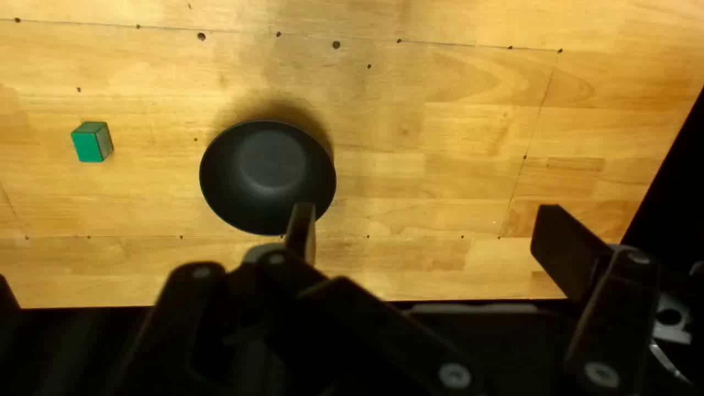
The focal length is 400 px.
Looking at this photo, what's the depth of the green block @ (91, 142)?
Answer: 0.460m
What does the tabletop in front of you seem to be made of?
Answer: Light-coloured wood
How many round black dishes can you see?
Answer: Just one
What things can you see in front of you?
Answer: I can see a green block, a black bowl and a wooden table, with parts of a dark gripper at the edge.
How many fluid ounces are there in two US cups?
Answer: There are 16 US fluid ounces in two US cups.
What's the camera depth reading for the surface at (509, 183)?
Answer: 0.562m
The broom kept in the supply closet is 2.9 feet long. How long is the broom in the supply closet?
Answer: 2.9 feet
